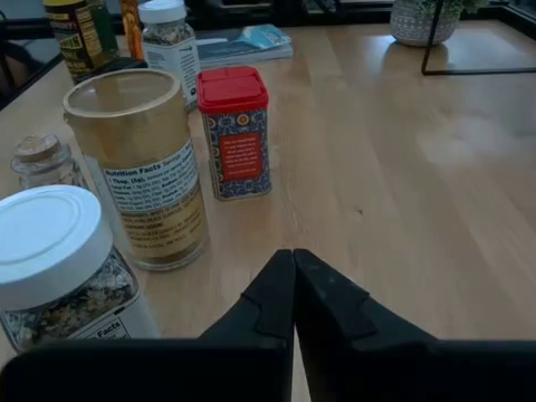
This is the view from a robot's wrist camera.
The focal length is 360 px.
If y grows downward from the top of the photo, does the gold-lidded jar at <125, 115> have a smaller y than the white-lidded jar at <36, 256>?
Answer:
yes
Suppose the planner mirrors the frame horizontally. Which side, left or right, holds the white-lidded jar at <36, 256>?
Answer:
right
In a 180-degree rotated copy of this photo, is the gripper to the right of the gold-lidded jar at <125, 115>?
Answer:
no
